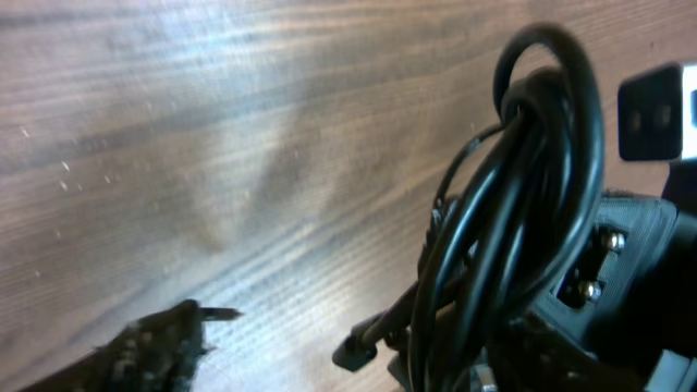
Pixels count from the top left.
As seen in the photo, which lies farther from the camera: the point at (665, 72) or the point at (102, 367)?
point at (665, 72)
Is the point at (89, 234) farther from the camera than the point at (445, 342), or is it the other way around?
point at (89, 234)
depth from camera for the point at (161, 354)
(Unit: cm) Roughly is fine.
8
